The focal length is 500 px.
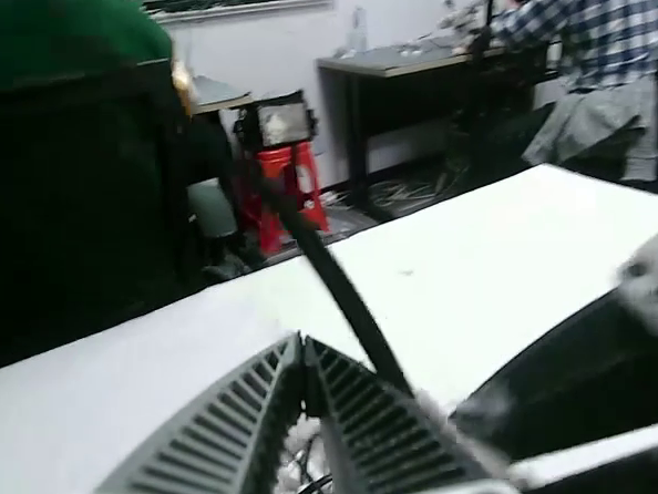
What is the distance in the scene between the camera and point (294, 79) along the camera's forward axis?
6.269 ft

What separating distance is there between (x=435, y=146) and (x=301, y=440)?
6.636 ft

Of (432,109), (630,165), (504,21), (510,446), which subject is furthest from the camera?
(432,109)

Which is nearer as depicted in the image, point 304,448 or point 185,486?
point 185,486

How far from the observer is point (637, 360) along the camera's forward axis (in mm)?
109

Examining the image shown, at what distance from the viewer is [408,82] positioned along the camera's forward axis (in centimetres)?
198.1

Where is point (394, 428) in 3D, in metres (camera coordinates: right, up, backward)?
(0.012, -0.032, -0.091)

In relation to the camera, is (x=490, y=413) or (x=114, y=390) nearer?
(x=490, y=413)

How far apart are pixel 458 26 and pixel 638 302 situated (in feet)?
7.118

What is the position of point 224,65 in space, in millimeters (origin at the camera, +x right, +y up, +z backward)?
(-368, 636, -1762)

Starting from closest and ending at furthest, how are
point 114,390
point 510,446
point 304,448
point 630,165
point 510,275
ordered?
point 510,446 → point 304,448 → point 114,390 → point 510,275 → point 630,165

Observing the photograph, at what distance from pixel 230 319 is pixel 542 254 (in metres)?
0.331

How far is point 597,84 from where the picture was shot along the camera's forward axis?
146.5 centimetres

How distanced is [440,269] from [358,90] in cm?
149.0

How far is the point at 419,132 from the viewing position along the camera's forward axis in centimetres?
214.3

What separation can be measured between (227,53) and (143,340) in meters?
1.517

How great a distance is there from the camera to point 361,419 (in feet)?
0.307

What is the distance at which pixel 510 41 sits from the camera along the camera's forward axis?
1.617 metres

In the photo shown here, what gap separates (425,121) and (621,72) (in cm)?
81.8

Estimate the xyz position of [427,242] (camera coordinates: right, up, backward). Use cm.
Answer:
(11.2, 0.6, -57.7)

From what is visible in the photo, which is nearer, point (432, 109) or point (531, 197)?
point (531, 197)

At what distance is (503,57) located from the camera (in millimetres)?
1733

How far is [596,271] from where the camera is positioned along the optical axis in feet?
1.670
